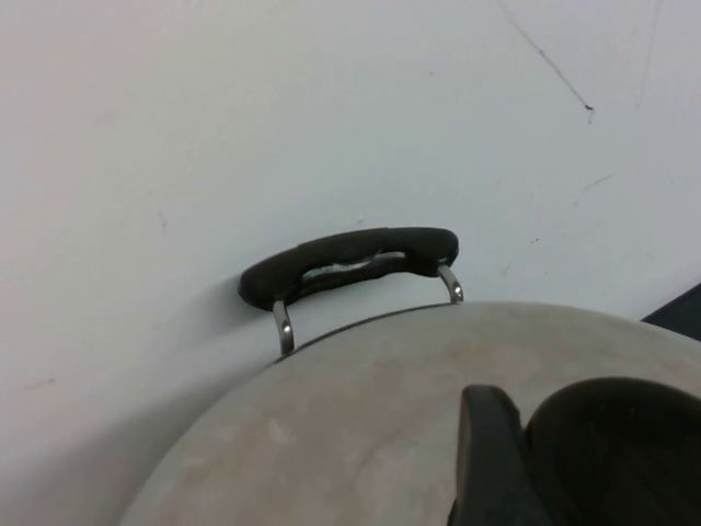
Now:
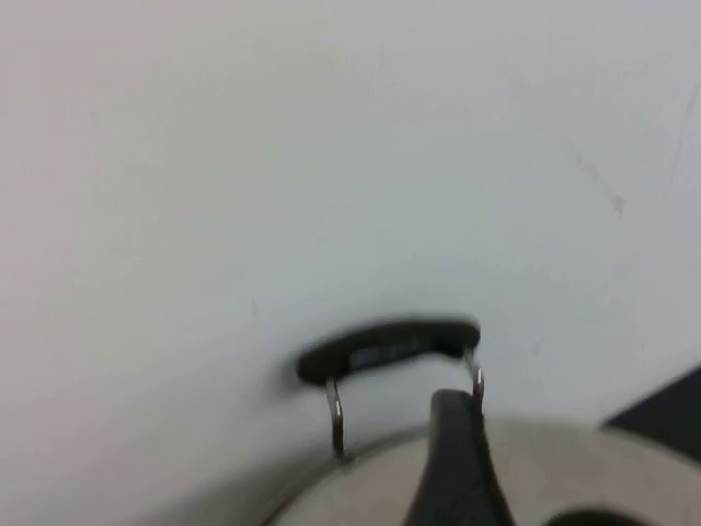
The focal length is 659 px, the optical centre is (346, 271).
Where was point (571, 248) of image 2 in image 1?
[545, 150]
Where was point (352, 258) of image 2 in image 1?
[287, 153]
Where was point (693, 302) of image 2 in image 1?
[679, 220]
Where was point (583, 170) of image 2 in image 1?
[557, 53]
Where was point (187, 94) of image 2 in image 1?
out of view
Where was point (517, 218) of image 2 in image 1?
[483, 110]
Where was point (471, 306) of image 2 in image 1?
[434, 218]
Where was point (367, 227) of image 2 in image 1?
[304, 113]
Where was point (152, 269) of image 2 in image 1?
[26, 158]
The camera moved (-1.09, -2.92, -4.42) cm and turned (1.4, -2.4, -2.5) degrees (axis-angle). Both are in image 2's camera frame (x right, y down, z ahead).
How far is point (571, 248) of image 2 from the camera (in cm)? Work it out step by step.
Same point in image 1: (545, 150)
Lens distortion: small
With the camera's turn undone = (545, 150) rotated by (-1.4, 2.4, 2.5) degrees = (579, 174)
Parallax in y = 174 - 248 = -74 px
Pixels from centre = 174 - 271 = -97 px
Depth = (focal length × move down - pixels from centre × move ahead) / parallax = (659 × (-2.92) - (-97) × (-4.42)) / (-74) = (-1924.28 - 428.74) / (-74) = -2353.02 / (-74) = 31.8 cm
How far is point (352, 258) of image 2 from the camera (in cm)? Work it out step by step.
Same point in image 1: (287, 153)
Lens distortion: small
With the camera's turn undone = (287, 153) rotated by (-1.4, 2.4, 2.5) degrees = (320, 168)
Parallax in y = 168 - 258 = -90 px
Pixels from centre = 168 - 271 = -103 px
Depth = (focal length × move down - pixels from centre × move ahead) / parallax = (659 × (-2.92) - (-103) × (-4.42)) / (-90) = (-1924.28 - 455.26) / (-90) = -2379.54 / (-90) = 26.4 cm
